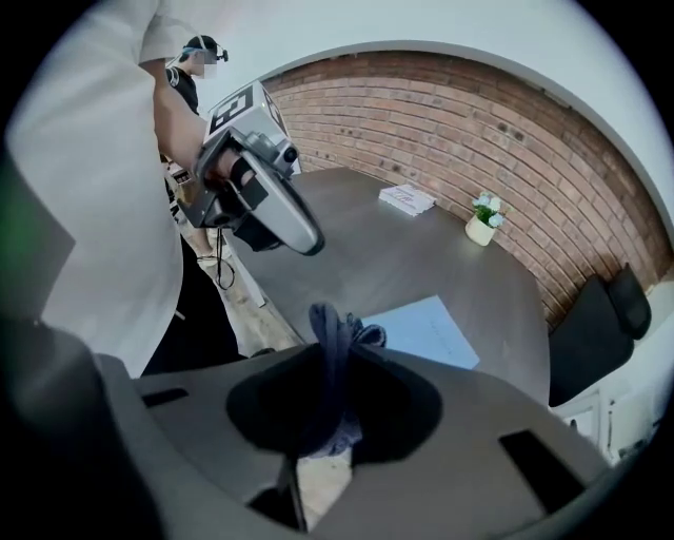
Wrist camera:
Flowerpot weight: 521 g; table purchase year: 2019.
Operator: Out of the dark cloth at x=329, y=316 and the spot at pixel x=397, y=201, which one is the farther away?
Robot: spot at pixel x=397, y=201
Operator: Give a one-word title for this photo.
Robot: Gripping
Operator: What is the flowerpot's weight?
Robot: 521 g
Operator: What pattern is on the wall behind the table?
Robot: The wall has a pattern of reddish-brown bricks in rows.
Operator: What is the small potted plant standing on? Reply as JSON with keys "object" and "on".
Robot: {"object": "potted plant", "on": "table"}
